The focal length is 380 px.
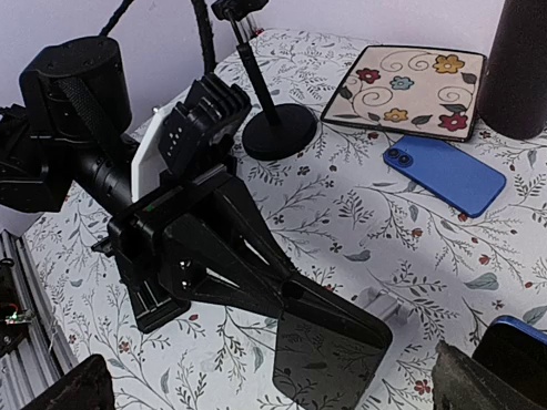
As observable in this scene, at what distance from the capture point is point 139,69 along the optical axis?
2.412 feet

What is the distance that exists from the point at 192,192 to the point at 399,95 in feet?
1.298

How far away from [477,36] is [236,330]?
53.5 cm

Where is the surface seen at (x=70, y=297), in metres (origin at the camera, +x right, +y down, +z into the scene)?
(-0.286, 0.135, 0.473)

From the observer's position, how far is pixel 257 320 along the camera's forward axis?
373 mm

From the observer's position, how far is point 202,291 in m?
0.233

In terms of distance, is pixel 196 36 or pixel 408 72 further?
pixel 196 36

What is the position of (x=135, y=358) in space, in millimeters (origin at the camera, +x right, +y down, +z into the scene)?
(-153, 174, 383)

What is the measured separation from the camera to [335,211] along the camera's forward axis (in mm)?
431

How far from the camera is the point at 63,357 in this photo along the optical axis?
411mm

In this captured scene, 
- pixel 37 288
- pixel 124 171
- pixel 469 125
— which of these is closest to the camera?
pixel 124 171

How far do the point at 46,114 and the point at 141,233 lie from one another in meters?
0.110

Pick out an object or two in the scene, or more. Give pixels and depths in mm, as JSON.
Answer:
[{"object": "flat blue phone", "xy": [442, 173], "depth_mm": 404}]

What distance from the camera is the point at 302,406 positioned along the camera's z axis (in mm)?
283

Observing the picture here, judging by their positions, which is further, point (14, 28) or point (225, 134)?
point (14, 28)

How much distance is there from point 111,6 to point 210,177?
0.615 meters

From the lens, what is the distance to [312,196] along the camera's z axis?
0.455 m

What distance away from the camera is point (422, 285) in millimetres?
338
